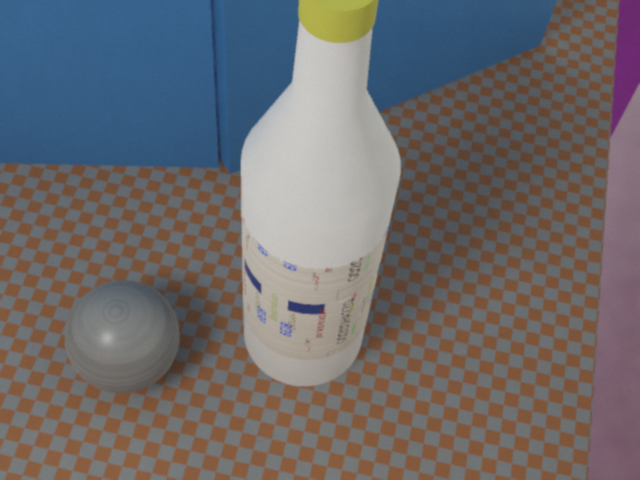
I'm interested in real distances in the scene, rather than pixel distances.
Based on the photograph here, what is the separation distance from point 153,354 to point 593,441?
80.1cm

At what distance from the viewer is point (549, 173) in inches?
27.17

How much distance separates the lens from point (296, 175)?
0.421 meters

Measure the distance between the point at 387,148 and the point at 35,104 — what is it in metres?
0.279

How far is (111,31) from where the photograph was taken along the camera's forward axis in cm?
55.6

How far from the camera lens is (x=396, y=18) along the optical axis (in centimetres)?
62.3

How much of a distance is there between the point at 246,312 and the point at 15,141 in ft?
0.695

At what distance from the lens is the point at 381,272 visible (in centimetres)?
64.0

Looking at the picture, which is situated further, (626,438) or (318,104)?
(626,438)

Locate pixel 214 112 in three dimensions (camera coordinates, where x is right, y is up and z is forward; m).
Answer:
(-0.068, 0.083, 0.622)

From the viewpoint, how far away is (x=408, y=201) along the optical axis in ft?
2.199

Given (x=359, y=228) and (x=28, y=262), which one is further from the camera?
(x=28, y=262)

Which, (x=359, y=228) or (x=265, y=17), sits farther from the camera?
(x=265, y=17)

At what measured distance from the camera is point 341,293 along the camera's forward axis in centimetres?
49.5

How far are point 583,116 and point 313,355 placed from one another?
0.305 meters

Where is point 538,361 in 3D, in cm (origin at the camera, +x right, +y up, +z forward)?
(14.0, -7.8, 61.3)

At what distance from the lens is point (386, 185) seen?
1.445ft

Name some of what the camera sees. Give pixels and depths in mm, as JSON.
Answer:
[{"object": "ball", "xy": [122, 336], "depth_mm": 536}]
